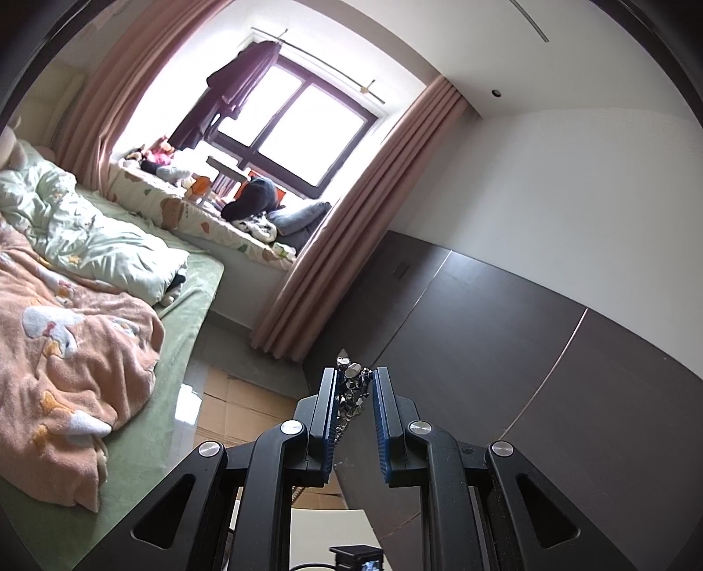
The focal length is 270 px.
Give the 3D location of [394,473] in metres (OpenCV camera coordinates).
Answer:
(0.012, 0.048, 0.067)

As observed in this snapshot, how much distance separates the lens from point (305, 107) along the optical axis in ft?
7.062

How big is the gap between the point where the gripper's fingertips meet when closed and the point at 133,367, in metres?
0.529

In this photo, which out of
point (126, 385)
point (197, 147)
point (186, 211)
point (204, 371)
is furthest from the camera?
point (197, 147)

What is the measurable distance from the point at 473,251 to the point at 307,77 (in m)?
2.451

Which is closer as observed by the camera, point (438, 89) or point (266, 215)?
point (438, 89)

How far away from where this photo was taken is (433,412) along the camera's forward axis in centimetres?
92.3

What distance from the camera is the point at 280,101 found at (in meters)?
2.062

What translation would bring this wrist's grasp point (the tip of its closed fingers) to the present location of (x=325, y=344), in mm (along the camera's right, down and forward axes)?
(-192, 231, 1718)

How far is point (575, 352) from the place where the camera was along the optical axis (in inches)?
23.08

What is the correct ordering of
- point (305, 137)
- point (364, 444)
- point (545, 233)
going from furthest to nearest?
point (305, 137), point (364, 444), point (545, 233)

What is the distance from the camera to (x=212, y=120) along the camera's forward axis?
1509mm

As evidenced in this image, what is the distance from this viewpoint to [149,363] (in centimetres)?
46.5

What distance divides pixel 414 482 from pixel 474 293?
3.525ft

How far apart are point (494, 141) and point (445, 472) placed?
188.2 centimetres

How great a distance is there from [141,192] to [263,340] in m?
1.314

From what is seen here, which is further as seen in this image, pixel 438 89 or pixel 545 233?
pixel 438 89

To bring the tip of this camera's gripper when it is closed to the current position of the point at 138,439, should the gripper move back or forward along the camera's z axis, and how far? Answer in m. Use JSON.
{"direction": "forward", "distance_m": 0.208}

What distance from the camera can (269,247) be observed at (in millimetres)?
1729

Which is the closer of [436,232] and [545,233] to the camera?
[545,233]

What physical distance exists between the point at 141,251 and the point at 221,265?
73.6 centimetres

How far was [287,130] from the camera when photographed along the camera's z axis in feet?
7.236

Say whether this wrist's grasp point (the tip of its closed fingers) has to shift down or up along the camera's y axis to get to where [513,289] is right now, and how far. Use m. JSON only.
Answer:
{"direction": "up", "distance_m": 0.095}

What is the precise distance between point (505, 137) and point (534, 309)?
48.04 inches

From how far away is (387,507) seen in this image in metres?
0.832

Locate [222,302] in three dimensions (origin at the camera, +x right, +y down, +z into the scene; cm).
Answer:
(-89.0, -2.2, 168.2)

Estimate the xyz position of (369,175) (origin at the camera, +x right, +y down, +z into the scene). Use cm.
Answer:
(9.7, -80.6, 154.0)
